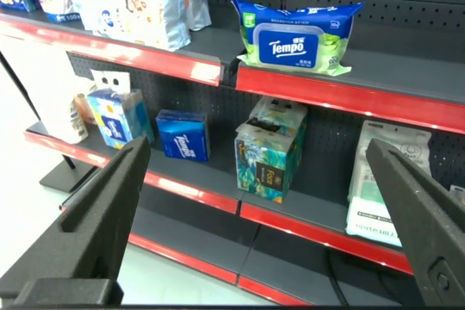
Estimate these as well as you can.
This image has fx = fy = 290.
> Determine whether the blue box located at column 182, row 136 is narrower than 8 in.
yes
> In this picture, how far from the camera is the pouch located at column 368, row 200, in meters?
Its depth is about 0.686 m.
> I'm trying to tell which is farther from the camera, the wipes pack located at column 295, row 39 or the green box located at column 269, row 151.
The green box is the farther one.
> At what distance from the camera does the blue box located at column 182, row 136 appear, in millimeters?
823 mm.
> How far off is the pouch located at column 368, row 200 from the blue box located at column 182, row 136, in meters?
About 0.519 m.
